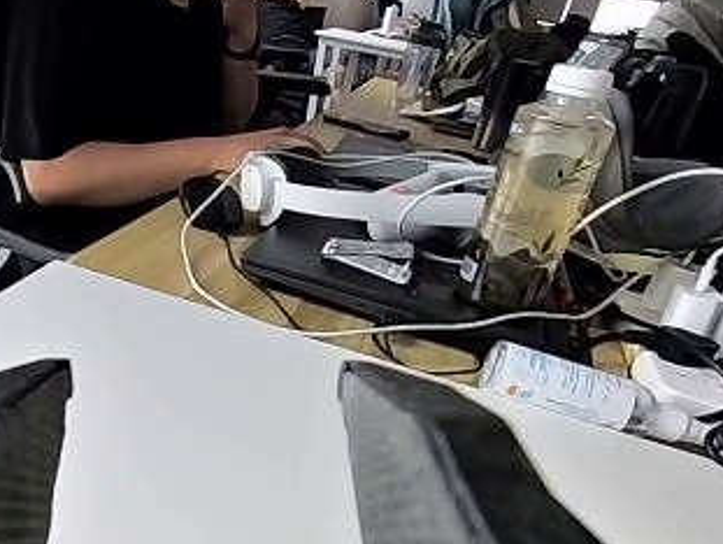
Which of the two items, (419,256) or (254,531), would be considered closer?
(254,531)

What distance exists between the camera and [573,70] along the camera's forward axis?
1.851 ft

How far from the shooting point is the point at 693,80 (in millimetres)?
1187

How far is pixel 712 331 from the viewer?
0.612 metres

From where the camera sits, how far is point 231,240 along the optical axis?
0.681m

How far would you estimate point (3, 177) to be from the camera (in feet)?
3.341

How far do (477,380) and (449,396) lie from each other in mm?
458

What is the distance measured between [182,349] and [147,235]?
0.743 feet

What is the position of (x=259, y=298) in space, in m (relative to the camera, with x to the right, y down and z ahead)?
(-0.082, 0.021, 0.570)

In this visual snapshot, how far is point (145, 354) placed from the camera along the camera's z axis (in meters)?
0.431

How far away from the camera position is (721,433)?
502mm

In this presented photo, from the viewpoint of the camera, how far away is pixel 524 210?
1.907ft

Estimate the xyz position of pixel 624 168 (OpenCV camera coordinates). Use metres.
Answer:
(0.196, -0.076, 0.617)

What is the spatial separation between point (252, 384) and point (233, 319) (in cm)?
9.0

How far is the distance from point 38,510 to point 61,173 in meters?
0.912

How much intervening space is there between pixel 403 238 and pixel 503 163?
4.55 inches

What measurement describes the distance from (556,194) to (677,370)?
0.156 m

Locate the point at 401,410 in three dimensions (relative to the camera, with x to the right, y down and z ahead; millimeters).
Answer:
(4, 15, 77)

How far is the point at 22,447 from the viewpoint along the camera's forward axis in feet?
0.234
